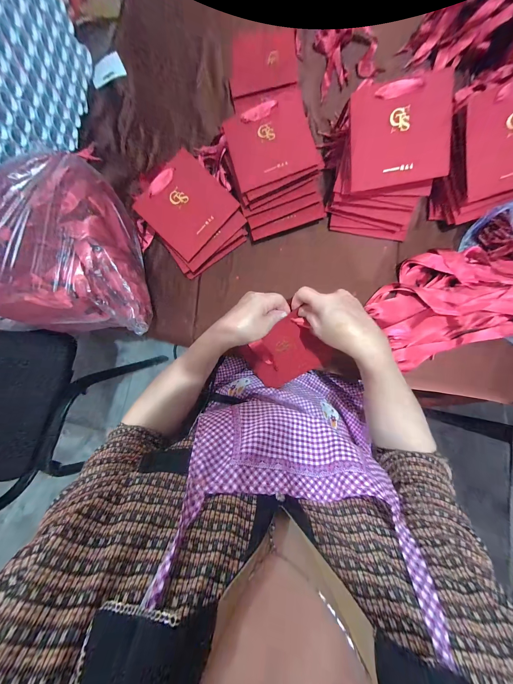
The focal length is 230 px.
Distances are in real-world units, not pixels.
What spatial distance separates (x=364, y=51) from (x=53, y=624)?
92.4 centimetres

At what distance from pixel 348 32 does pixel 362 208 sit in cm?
42.0

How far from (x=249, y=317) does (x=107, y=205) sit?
1.007 feet

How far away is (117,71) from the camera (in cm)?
52.6

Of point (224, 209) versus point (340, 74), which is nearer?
point (224, 209)

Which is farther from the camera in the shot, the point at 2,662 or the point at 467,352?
the point at 467,352

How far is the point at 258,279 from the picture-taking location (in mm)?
462

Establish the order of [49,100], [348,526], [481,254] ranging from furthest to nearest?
[49,100] → [481,254] → [348,526]

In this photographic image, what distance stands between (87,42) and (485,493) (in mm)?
1562

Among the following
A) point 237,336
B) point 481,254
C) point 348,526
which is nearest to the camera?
point 348,526

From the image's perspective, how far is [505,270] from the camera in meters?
0.39

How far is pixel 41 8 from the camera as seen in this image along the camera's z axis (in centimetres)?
41.7

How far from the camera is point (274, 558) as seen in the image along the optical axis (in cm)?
18.0

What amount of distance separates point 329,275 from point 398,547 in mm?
399

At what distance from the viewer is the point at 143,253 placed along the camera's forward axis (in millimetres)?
478

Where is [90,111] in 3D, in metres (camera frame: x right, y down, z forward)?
(-0.380, -0.529, 0.534)

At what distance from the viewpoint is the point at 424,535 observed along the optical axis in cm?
21.9

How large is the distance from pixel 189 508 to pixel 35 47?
30.79 inches

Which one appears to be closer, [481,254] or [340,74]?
[481,254]

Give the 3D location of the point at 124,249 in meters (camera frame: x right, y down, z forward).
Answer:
(-0.224, -0.156, 0.395)

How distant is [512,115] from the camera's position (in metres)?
0.34

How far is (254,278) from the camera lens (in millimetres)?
463

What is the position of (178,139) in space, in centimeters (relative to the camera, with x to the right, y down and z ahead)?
(-17.3, -44.9, 51.5)
